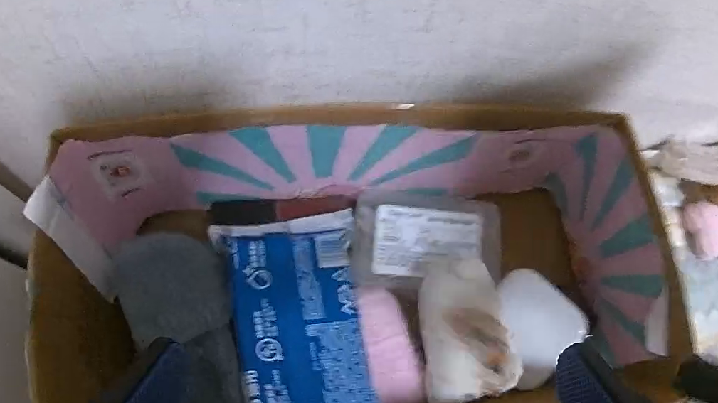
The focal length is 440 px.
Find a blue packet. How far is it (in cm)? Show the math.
Location: (316, 305)
Edge pixels: (238, 344), (359, 327)
Size in pixels = sqrt((359 - 238)^2 + (344 - 327)^2) = 122 px
Real size: about 6.7 cm
Distance from the camera = focal length * real size / size in pixels = 440 * 6.7 / 122 = 24.2 cm
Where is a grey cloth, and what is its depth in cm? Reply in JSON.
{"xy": [193, 315], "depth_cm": 22.1}
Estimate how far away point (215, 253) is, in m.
0.240
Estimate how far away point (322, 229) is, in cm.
26.2
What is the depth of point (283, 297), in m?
0.237
